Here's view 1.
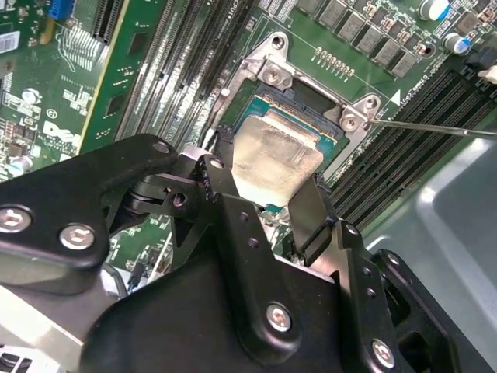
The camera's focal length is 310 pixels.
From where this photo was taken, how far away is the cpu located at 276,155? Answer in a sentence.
The camera is 0.144 m from the cpu located at 276,155.
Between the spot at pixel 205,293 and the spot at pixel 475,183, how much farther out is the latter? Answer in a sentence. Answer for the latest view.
The spot at pixel 475,183 is farther by 0.094 m.
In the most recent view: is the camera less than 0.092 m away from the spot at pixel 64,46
no
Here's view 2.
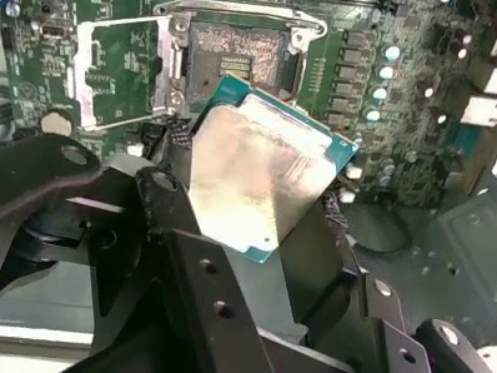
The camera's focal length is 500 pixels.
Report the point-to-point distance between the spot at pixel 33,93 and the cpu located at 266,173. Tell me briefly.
Approximately 0.229 m.
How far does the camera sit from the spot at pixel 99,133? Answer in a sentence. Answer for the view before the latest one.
I'd estimate 0.141 m.
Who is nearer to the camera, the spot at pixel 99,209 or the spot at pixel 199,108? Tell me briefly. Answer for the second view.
The spot at pixel 99,209.
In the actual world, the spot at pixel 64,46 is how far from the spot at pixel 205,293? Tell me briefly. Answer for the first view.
0.136 m or so.
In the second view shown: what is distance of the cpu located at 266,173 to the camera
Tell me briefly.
Close to 0.146 m.
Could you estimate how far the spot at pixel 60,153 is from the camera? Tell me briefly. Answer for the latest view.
Depth: 0.099 m.
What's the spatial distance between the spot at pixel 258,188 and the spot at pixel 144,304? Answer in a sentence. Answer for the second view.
They're about 0.067 m apart.
